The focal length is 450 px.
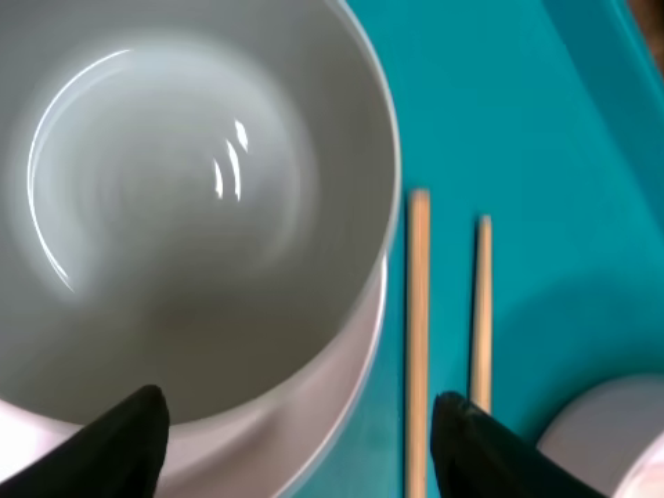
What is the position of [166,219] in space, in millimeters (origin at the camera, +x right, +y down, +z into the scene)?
(-55, -10, 145)

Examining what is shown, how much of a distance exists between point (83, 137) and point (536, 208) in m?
0.160

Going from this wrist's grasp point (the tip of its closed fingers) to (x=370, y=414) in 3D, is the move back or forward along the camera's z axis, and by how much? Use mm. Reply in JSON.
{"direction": "forward", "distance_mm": 69}

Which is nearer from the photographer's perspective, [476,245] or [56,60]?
[56,60]

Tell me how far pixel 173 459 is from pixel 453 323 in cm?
11.0

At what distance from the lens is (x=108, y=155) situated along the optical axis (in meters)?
0.140

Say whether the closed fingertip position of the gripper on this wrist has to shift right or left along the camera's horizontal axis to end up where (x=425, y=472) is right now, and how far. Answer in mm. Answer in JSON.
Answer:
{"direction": "right", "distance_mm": 41}

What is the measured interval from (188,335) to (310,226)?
5.2 centimetres

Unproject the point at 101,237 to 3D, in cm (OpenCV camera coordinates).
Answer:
(-7.5, -0.4, 14.1)

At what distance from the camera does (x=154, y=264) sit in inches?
5.69

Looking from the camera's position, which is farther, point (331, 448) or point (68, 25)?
point (331, 448)

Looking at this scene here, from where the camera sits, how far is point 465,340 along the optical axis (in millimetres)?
170

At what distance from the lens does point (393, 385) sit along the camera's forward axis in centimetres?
16.5

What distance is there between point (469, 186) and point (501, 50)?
5.1 centimetres

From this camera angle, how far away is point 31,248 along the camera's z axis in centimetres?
13.2

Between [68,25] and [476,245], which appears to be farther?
[476,245]

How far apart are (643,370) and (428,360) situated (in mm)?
91

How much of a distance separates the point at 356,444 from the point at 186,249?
9.3 centimetres

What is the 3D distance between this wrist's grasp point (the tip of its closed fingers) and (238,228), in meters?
0.072

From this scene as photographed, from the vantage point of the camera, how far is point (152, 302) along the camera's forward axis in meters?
0.143

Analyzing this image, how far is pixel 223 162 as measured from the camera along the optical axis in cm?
14.7

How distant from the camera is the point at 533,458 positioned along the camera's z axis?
0.066m

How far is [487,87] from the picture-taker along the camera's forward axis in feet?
0.549

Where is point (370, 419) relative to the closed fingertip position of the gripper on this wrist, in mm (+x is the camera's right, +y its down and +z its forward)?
(21, 28, 69)

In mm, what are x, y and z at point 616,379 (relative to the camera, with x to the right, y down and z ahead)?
(110, 51, 181)
